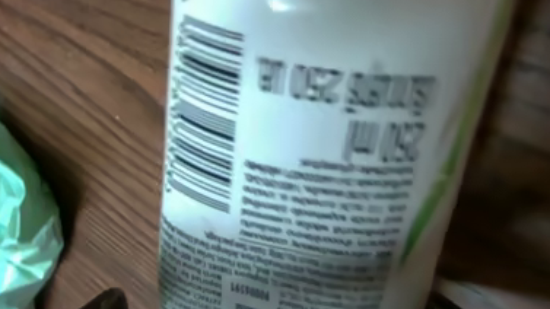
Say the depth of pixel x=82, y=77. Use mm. About 145 millimeters
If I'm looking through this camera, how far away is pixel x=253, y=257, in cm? About 7.4 centimeters
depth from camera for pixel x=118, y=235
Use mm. About 159 millimeters
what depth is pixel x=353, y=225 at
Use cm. About 7.1 centimeters
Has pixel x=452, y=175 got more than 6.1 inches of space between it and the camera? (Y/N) N
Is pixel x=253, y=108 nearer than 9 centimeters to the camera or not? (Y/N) Y
